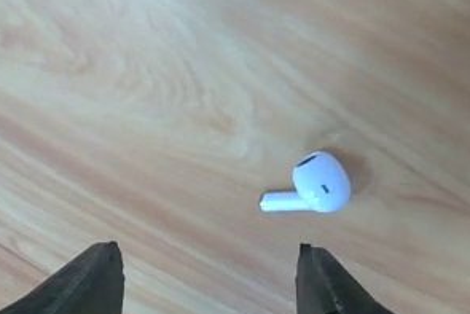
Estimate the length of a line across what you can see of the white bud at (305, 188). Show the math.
Physical span ≈ 1.7 cm
Opposite edges: (305, 156), (305, 211)
Span in the image = 211 − 156 = 55 px
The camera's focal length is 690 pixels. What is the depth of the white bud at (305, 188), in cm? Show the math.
Depth = focal length × physical span ÷ span in the image = 690 × 1.7 ÷ 55 = 21.3 cm
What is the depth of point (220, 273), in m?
0.25
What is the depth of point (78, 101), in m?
0.23
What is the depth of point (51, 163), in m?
0.24
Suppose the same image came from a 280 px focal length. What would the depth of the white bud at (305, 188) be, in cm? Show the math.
Depth = focal length × physical span ÷ span in the image = 280 × 1.7 ÷ 55 = 8.7 cm
